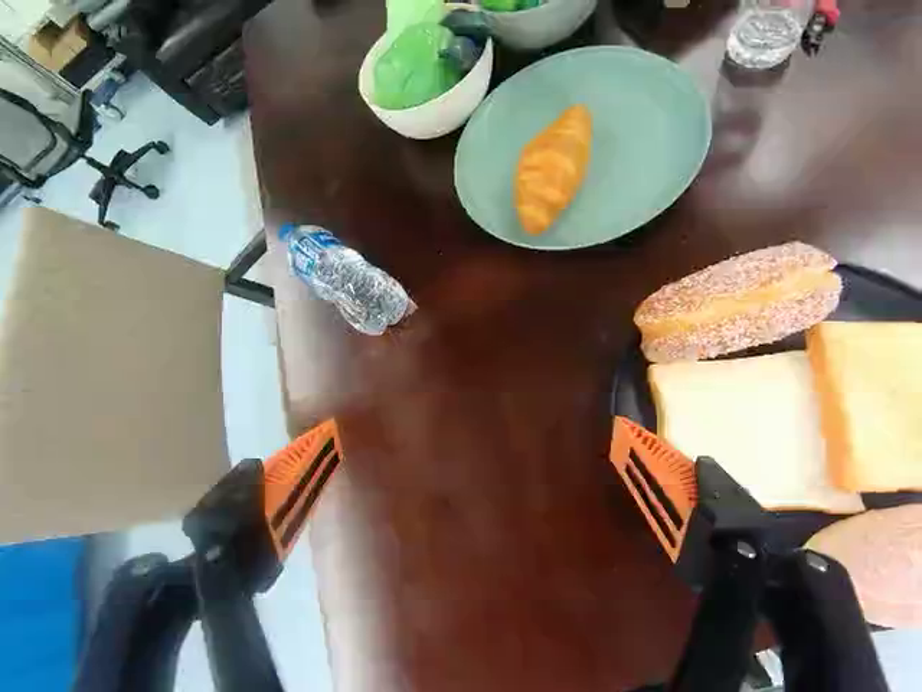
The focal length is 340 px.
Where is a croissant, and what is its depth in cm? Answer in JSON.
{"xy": [552, 167], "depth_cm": 32.4}
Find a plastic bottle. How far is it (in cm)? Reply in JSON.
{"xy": [346, 281], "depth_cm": 34.1}
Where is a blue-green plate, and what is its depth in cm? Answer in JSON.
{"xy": [654, 118], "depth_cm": 34.2}
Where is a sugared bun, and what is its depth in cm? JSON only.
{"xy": [739, 303], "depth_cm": 22.1}
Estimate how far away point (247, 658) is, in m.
0.08
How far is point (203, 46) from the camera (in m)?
1.61
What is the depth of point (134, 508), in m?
0.44
